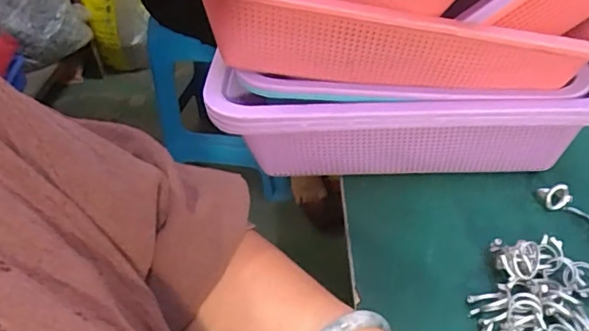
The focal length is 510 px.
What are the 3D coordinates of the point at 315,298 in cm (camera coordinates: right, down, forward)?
(1.2, 7.0, 27.1)

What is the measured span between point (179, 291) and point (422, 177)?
22.3 cm

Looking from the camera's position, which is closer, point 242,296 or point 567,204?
point 242,296

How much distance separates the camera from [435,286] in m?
0.341

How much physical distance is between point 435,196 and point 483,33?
0.473 feet

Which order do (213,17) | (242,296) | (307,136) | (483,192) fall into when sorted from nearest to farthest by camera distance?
(242,296), (213,17), (307,136), (483,192)

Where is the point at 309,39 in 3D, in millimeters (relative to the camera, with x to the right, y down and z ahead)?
(11, -84, 338)

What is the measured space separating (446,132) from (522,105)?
2.16 inches

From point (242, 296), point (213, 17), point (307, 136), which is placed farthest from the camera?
point (307, 136)

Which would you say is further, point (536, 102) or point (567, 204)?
point (567, 204)

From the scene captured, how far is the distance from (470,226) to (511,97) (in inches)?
3.93

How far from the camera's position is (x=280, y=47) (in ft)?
1.139

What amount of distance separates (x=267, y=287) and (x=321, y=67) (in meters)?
0.161

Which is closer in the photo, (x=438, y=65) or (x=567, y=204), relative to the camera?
(x=438, y=65)

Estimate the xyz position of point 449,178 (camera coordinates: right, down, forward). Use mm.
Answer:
(129, 11, 412)

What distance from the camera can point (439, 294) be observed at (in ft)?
1.099

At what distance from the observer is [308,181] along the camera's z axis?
4.350 feet

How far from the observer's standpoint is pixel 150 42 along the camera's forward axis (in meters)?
1.233

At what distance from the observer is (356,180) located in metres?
0.419

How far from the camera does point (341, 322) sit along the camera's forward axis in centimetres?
24.7

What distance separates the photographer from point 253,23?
0.325 m

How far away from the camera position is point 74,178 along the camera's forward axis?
22.0 cm

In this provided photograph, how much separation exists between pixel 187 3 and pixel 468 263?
869mm
